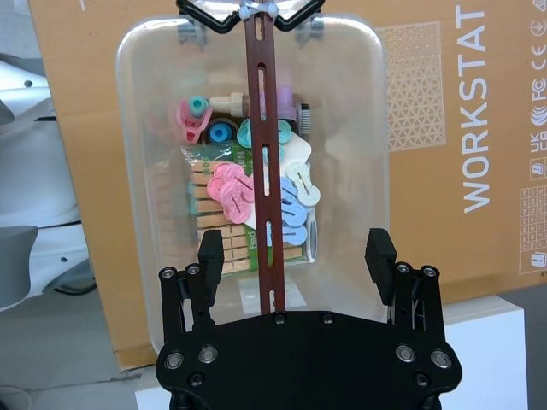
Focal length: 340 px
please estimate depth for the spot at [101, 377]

92.9 centimeters

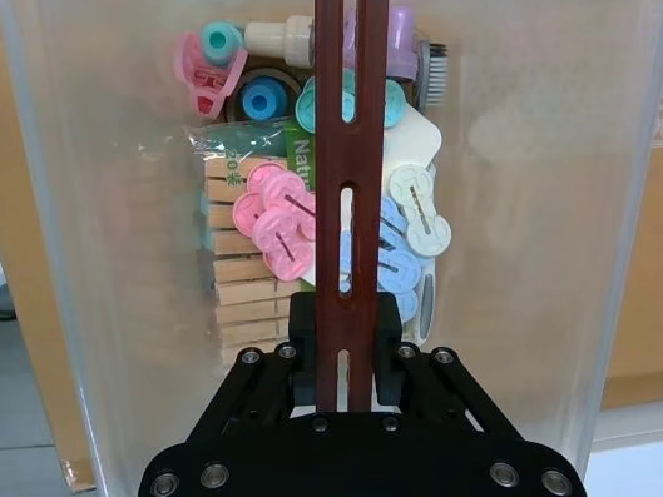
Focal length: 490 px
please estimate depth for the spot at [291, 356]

15.4 centimeters

